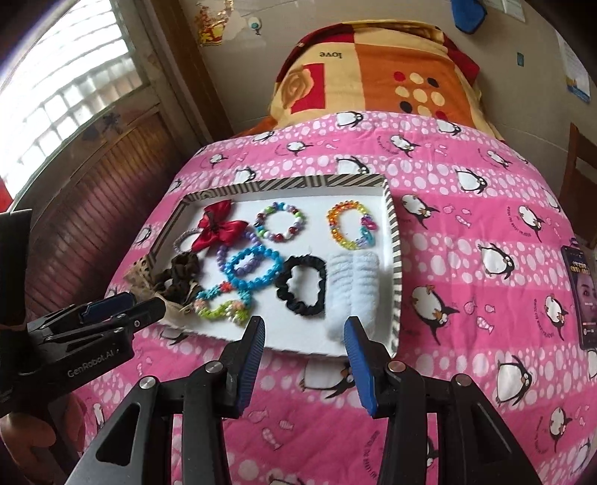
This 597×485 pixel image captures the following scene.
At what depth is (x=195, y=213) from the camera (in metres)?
0.370

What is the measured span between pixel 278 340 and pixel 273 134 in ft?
1.373

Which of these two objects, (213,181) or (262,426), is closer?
(262,426)

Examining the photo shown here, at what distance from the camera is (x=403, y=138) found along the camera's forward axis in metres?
0.333

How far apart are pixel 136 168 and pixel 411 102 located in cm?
69.1

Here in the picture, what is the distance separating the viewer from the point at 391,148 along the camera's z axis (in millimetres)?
327

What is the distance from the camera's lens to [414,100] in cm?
34.7

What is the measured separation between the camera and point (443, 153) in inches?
11.67

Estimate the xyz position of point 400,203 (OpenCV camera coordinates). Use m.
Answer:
(0.134, -0.082, 0.283)

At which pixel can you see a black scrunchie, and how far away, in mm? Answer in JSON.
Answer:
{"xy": [300, 287], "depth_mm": 244}

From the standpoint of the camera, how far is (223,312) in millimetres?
237

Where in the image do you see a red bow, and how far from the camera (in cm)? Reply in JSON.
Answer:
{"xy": [216, 228], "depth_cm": 30.4}

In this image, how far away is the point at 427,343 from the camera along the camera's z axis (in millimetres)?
181

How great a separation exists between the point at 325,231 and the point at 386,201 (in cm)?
8.5

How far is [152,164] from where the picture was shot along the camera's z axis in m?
0.516

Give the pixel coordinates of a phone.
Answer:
(582, 295)

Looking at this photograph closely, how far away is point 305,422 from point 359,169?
0.337 meters

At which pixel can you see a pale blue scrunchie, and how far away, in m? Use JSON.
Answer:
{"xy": [351, 284], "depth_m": 0.192}

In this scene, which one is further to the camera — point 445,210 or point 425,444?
point 445,210

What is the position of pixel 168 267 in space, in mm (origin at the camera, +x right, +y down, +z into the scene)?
(-203, 4, 310)

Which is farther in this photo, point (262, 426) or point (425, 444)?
point (262, 426)
